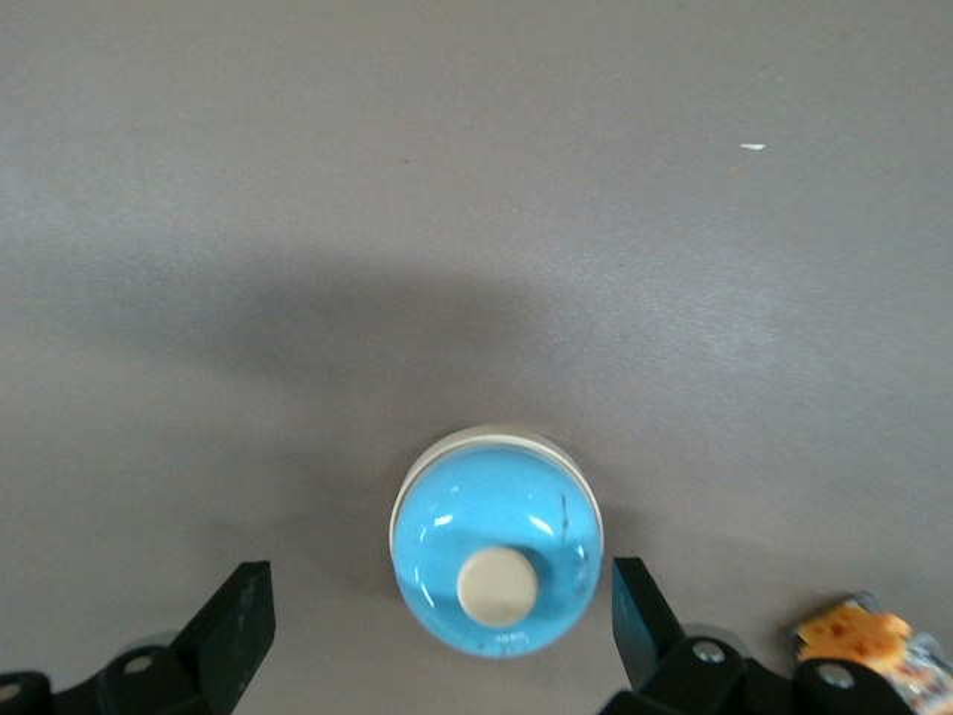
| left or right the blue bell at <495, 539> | Right |
